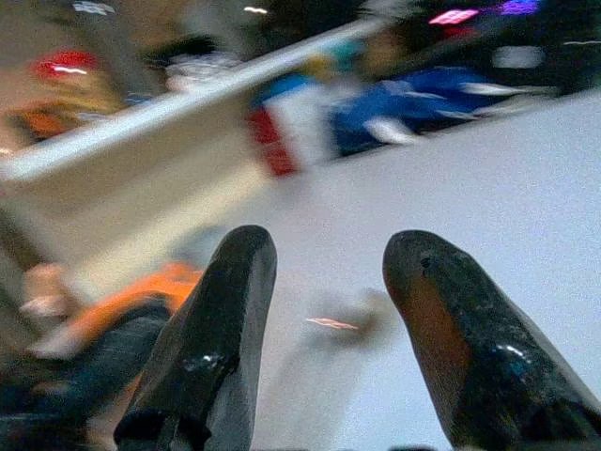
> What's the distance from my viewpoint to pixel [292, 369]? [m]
Pixel [292, 369] sits about 0.254 m away.
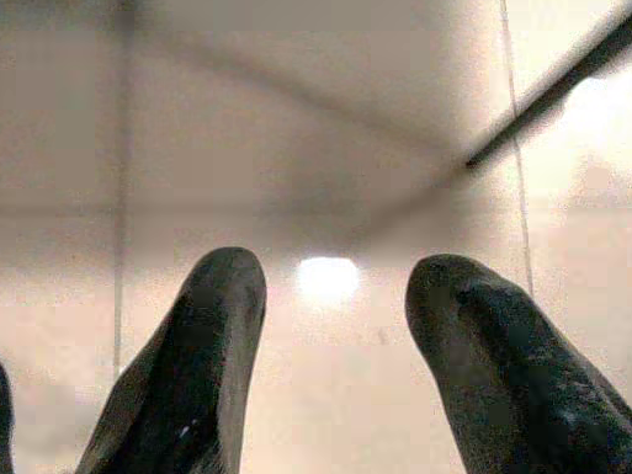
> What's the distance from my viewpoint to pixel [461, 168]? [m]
Pixel [461, 168] sits about 0.695 m away.
